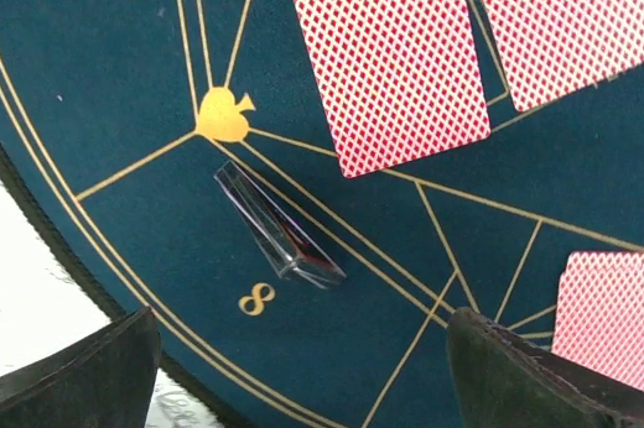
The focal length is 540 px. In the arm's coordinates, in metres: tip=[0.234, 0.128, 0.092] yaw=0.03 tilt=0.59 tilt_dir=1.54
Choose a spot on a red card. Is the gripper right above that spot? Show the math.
Red card: at (628, 317)
Spot straight below the gripper: (294, 241)
Offset right in the image ≈ 0.155 m
Offset up in the image ≈ -0.039 m
Image right, in the arm's axes = (cos(yaw), sin(yaw)) = (cos(0.03), sin(0.03)) = (1.000, 0.030)
Image up, in the arm's axes = (-sin(yaw), cos(yaw)) = (-0.030, 1.000)
Move = offset right × image right + offset up × image up = 0.155 × (1.000, 0.030) + (-0.039) × (-0.030, 1.000) = (0.156, -0.034) m
New position = tip + move = (0.234, 0.128) + (0.156, -0.034) = (0.390, 0.094) m
Length of the move = √(0.156² + (-0.034)²) = 0.160 m
Lined up (within 0.02 m)? 0.160 ≥ 0.02, so no
